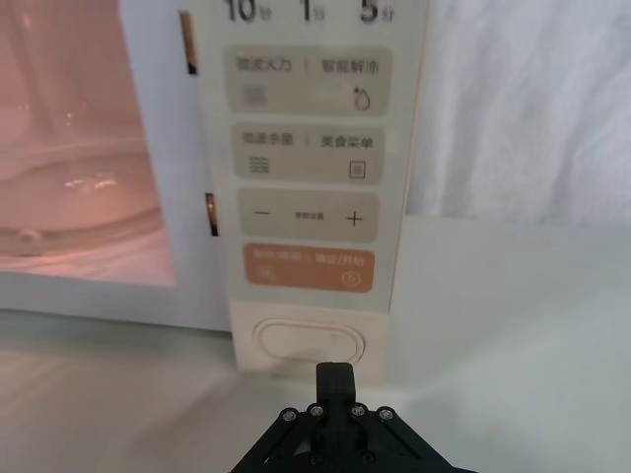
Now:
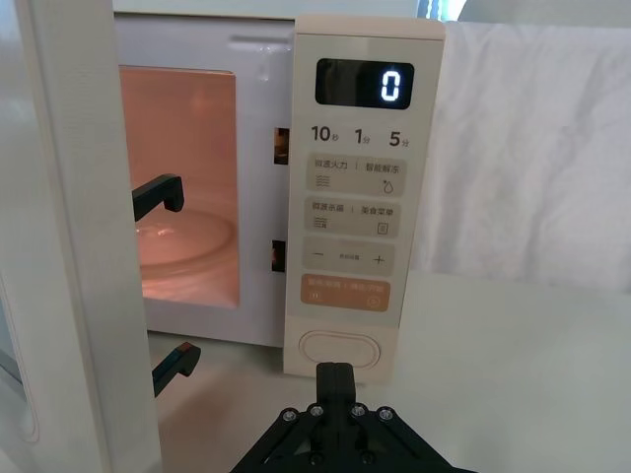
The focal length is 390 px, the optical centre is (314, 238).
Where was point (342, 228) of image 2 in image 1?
[294, 172]
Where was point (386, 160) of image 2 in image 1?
[357, 51]
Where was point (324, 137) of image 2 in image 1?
[247, 14]
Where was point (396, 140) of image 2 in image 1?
[372, 10]
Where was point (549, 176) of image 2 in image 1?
[592, 88]
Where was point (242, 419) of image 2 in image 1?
[181, 437]
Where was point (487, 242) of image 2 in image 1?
[508, 177]
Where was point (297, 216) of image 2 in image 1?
[222, 156]
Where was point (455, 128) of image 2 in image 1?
[470, 29]
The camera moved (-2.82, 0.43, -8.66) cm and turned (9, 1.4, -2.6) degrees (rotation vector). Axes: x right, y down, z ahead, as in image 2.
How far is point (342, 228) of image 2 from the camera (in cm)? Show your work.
In image 1: (294, 172)
Lens distortion: small
Corrected for the turn = (294, 172) rotated by (-9, -1.4, 2.6) degrees = (286, 233)
Parallax in x = 286 - 342 = -56 px
Pixels from centre = 286 - 314 = -28 px
Depth = (focal length · move right - pixels from centre · move ahead) / parallax = (390 · (-2.82) - (-28) · (-8.66)) / (-56) = (-1099.8 - 242.48) / (-56) = -1342.28 / (-56) = 24.0 cm
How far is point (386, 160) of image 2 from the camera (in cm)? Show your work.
In image 1: (357, 51)
Lens distortion: small
Corrected for the turn = (357, 51) rotated by (-9, -1.4, 2.6) degrees = (352, 124)
Parallax in y = 124 - 160 = -36 px
Pixels from centre = 124 - 238 = -114 px
Depth = (focal length · move down - pixels from centre · move ahead) / parallax = (390 · 0.43 - (-114) · (-8.66)) / (-36) = (167.7 - 987.24) / (-36) = -819.54 / (-36) = 22.8 cm
